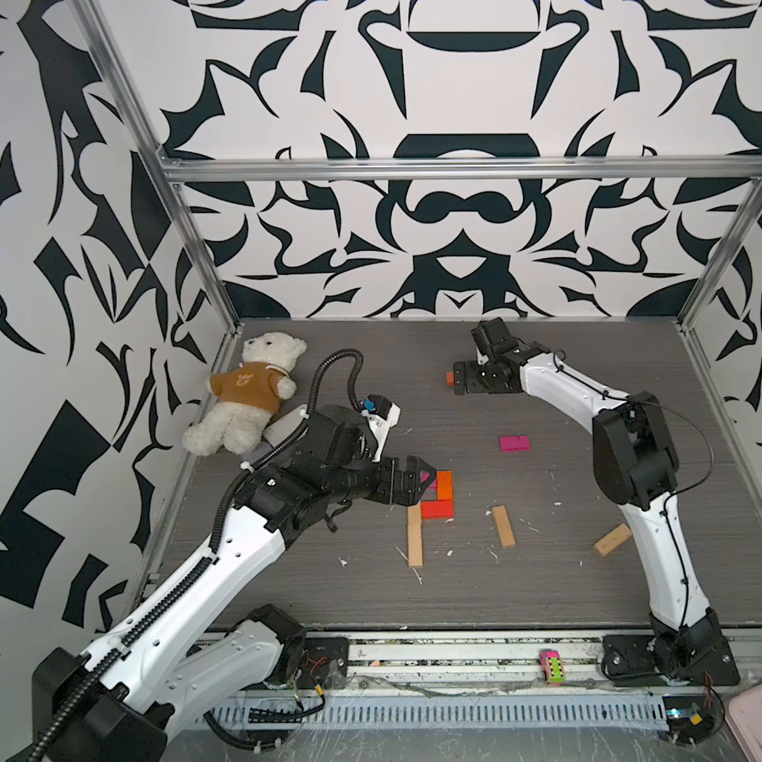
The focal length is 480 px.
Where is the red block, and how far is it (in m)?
(441, 508), 0.913 m
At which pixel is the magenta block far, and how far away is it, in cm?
(507, 442), 100.0 cm
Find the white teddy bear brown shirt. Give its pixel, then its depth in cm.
(248, 394), 99.6 cm
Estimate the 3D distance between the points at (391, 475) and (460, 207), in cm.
62.3
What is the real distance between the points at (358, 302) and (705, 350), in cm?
89.8
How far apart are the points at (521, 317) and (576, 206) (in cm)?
32.9
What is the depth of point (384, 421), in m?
0.69
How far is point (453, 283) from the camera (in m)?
1.18
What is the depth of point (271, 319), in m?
1.27
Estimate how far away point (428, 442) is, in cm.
100.8
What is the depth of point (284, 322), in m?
1.24
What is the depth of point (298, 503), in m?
0.52
